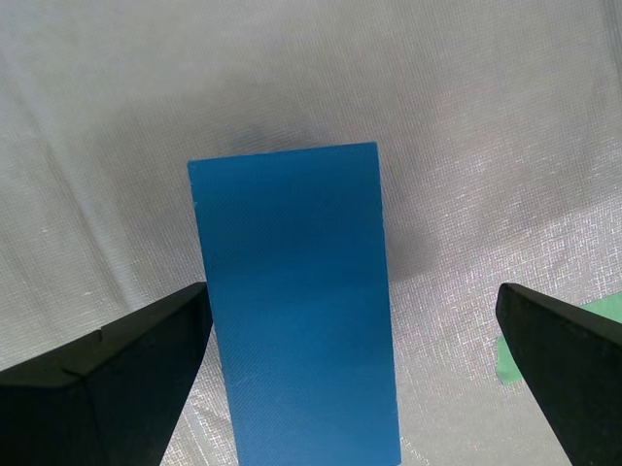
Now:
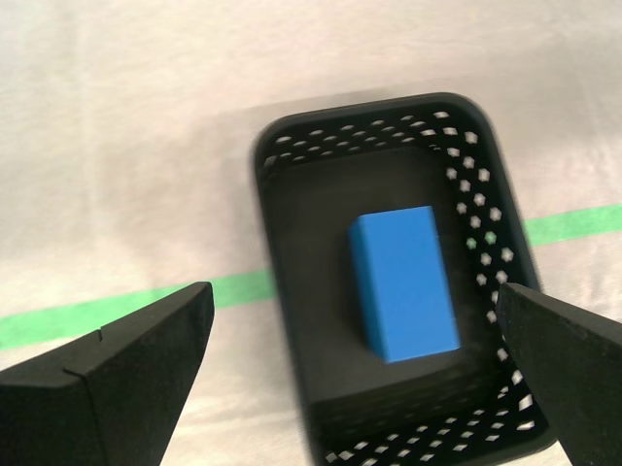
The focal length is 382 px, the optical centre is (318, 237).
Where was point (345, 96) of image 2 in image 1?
out of view
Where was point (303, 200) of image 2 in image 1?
out of view
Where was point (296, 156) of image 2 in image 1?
out of view
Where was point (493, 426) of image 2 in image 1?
out of view
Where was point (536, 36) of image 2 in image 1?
out of view
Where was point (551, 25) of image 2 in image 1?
out of view
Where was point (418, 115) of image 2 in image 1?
out of view
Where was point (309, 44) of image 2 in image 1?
out of view
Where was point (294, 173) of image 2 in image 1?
out of view
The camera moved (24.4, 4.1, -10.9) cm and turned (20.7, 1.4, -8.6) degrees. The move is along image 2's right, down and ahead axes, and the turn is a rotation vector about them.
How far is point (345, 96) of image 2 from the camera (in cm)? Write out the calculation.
In image 1: out of view, so can't triangulate
Depth by eye ≈ 27.1 cm
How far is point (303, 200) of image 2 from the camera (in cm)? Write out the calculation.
In image 1: out of view, so can't triangulate
Depth by eye ≈ 25.4 cm
